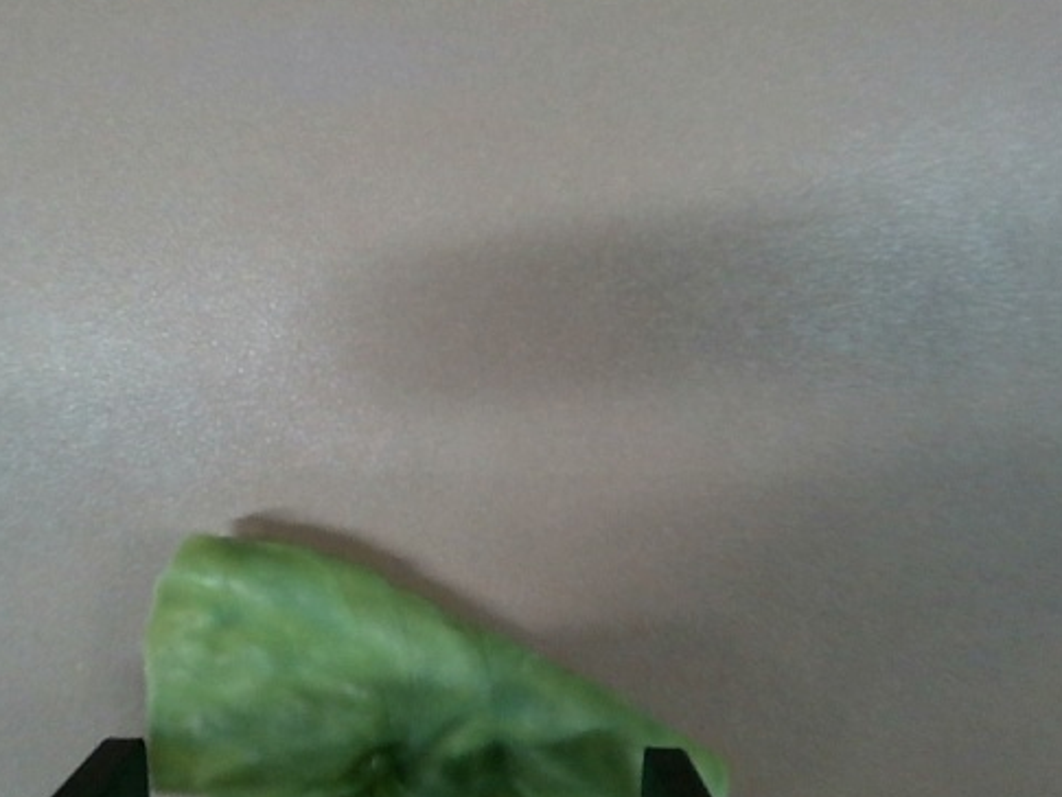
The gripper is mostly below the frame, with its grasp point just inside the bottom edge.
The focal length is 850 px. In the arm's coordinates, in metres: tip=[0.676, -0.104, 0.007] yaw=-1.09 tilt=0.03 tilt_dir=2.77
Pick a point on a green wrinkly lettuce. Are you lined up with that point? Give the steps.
Green wrinkly lettuce: at (399, 787)
Where the gripper would land: (396, 788)
Offset right in the picture ~ 0.001 m
Offset up in the picture ~ 0.002 m
Picture right, in the arm's axes = (cos(yaw), sin(yaw)) = (cos(-1.09), sin(-1.09)) = (0.462, -0.887)
Picture up, in the arm's axes = (-sin(yaw), cos(yaw)) = (0.887, 0.462)
Move = offset right * picture right + offset up * picture up = 0.001 * (0.462, -0.887) + 0.002 * (0.887, 0.462) = (0.002, 0.000) m
Goal = tip + move = (0.676, -0.104) + (0.002, 0.000) = (0.678, -0.104) m
Length of the move = sqrt(0.002**2 + 0.000**2) = 0.002 m
Lined up (within 0.02 m)? 0.002 < 0.02, so yes
